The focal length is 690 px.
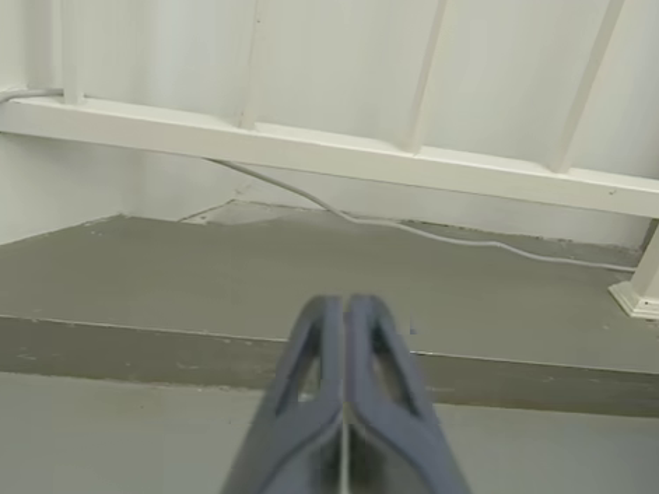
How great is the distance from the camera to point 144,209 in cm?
95.6

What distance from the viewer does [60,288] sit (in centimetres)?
76.0

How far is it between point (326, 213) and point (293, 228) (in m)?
0.077

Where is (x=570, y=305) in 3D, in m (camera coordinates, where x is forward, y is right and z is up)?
(0.938, 0.327, -0.081)

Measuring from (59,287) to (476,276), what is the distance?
544mm

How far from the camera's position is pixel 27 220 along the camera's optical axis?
2.721ft

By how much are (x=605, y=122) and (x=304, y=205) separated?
1.606 feet

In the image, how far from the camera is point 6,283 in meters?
0.751

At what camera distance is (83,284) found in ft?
2.550

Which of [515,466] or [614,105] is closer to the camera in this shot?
[515,466]

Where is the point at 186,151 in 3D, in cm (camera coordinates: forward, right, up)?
(77.3, -16.1, 10.6)

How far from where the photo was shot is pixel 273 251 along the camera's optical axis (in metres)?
0.919

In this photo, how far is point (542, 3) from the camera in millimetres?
986

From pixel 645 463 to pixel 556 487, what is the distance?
13.8 centimetres

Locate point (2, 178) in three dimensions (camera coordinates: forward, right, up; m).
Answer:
(0.774, -0.372, 0.078)

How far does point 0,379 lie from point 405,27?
69.7 centimetres

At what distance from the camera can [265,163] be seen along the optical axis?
2.583 ft

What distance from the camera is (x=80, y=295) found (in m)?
0.758

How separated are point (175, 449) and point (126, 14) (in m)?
0.496

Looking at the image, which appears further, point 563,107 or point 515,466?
point 563,107
